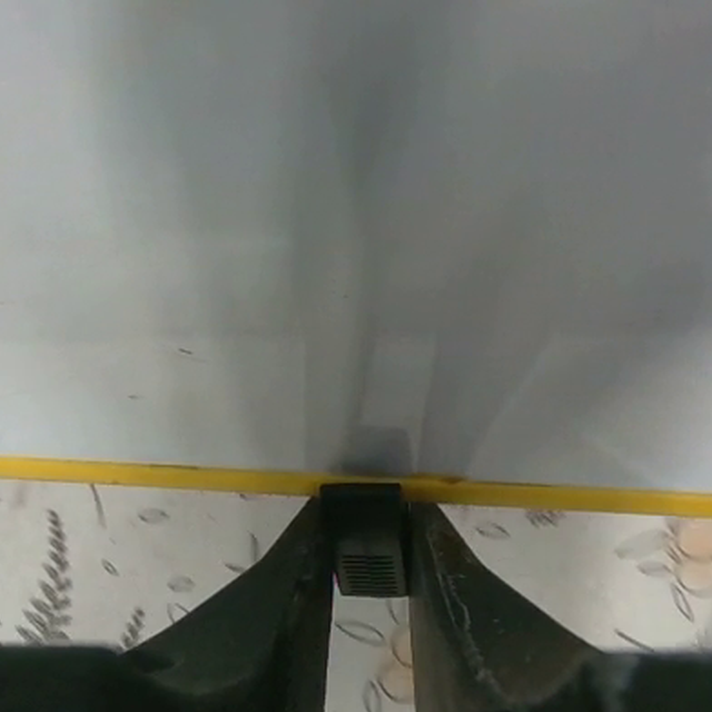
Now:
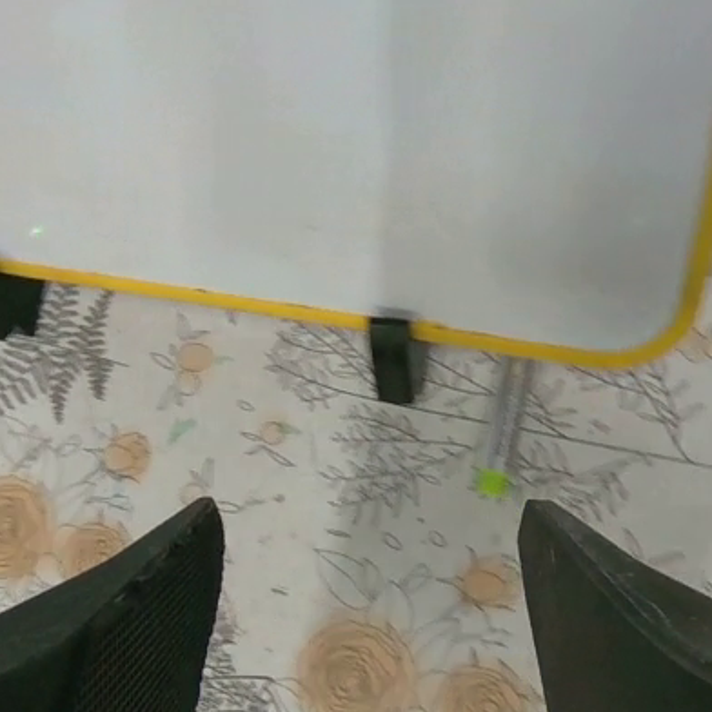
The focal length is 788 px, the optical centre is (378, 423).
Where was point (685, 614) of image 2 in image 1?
on the gripper
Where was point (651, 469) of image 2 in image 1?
out of view
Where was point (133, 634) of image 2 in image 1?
on the gripper
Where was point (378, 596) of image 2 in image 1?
out of view
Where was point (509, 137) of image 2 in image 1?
out of view
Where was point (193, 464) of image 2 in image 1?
out of view
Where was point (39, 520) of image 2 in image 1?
out of view
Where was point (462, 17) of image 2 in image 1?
out of view
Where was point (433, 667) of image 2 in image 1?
out of view
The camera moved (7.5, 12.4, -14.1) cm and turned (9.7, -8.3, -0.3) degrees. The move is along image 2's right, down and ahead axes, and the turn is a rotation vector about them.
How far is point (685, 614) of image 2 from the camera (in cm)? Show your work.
In image 1: it moves with the camera, so can't triangulate
Depth ≈ 9.0 cm
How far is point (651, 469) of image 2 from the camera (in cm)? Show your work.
In image 1: out of view, so can't triangulate
Depth ≈ 24.3 cm
